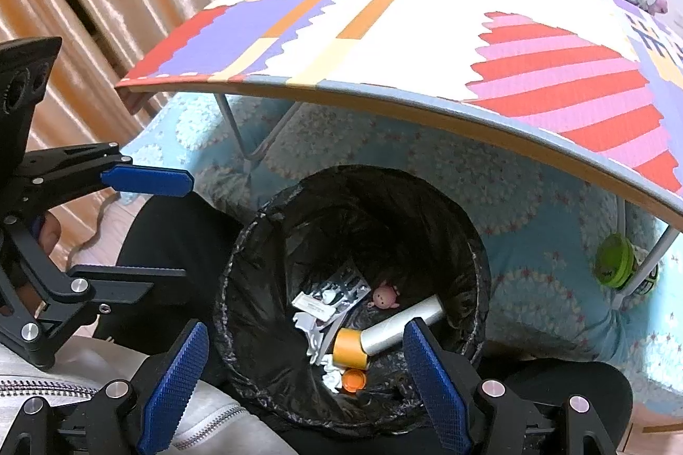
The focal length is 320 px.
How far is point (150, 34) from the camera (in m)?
1.11
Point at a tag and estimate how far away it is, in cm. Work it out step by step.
Location: (304, 304)
Endpoints: (295, 298), (331, 316)
Size in the image = sqrt((331 - 295)**2 + (316 - 298)**2) = 40 px
Actual size ~ 5.3 cm
Depth = focal length * actual size / size in the image = 320 * 5.3 / 40 = 42.4 cm
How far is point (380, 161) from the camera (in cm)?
49.0
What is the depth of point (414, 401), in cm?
21.1
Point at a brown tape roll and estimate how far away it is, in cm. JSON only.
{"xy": [348, 353], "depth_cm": 35.9}
